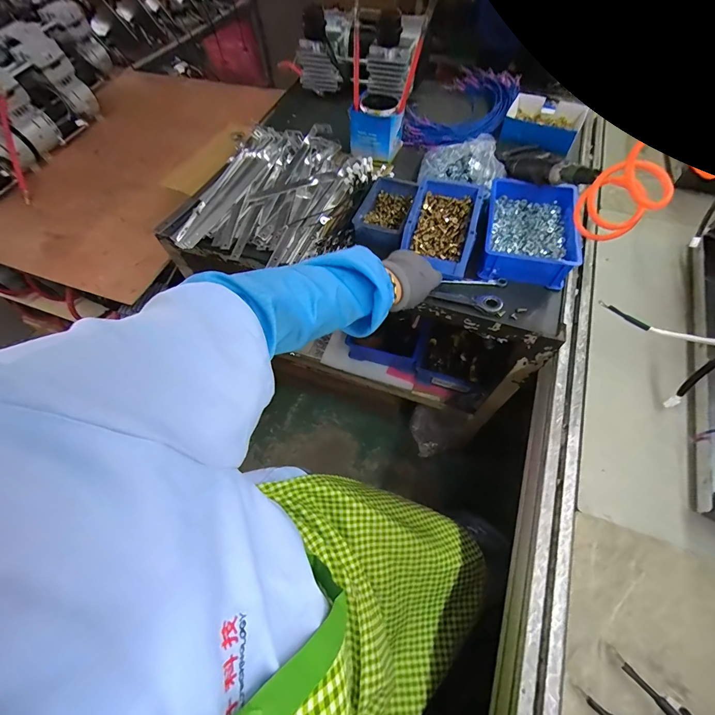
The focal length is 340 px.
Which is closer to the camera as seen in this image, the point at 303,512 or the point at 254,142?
the point at 303,512

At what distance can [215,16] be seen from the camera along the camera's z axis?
1691mm

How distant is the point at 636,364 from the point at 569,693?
1.418ft

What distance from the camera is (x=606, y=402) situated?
506mm

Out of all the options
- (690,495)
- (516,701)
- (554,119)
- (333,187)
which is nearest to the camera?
(516,701)

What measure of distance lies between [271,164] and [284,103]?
299mm

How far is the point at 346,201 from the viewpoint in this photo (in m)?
0.70

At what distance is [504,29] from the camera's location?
1414mm

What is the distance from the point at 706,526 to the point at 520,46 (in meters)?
1.86

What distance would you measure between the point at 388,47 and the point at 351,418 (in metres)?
1.05

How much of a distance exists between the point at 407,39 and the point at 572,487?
3.149 feet

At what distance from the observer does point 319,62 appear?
33.63 inches

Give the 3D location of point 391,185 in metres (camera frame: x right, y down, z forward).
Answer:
(0.068, -0.343, 0.680)

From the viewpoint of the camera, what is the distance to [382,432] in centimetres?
124.3

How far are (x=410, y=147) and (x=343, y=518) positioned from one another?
800mm

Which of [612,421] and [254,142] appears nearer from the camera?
[612,421]

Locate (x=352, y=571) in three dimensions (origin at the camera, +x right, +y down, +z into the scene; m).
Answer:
(-0.006, 0.276, 0.440)

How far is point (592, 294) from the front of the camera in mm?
590

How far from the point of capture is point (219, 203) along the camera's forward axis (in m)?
0.68

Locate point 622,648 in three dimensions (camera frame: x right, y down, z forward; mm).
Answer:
(283, 311, 364)

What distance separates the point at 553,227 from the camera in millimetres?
618

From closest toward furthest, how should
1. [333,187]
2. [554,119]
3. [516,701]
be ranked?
[516,701] < [333,187] < [554,119]

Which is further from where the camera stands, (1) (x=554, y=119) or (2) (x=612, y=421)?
(1) (x=554, y=119)
